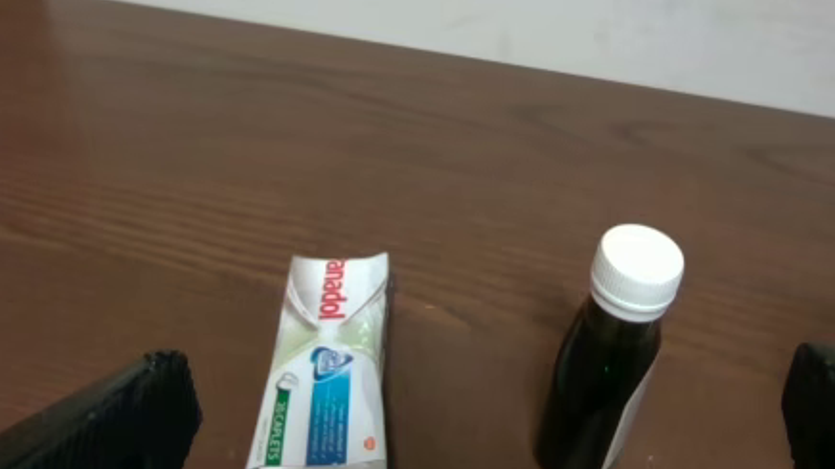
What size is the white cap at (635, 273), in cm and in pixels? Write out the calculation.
True size ≈ 3.5 cm
Edge pixels: (620, 319), (651, 228)
Size in pixels = √((651 - 620)² + (319 - 228)²) = 96 px
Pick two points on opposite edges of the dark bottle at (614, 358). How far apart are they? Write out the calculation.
True size ≈ 3.2 cm
Edge pixels: (564, 342), (649, 370)
Size in pixels = √((649 - 564)² + (370 - 342)²) = 89 px
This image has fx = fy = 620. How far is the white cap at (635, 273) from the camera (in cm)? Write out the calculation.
Distance = focal length × true size / size in pixels = 620 × 3.5 / 96 = 22.6 cm
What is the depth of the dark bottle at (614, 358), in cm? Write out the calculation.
Distance = focal length × true size / size in pixels = 620 × 3.2 / 89 = 22.3 cm
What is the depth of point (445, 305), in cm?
34.2
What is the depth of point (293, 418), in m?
0.24
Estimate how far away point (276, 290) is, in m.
0.34
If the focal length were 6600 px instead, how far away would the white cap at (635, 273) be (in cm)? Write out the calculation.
Distance = focal length × true size / size in pixels = 6600 × 3.5 / 96 = 240.6 cm
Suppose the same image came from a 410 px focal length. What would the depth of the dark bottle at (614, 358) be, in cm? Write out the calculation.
Distance = focal length × true size / size in pixels = 410 × 3.2 / 89 = 14.7 cm
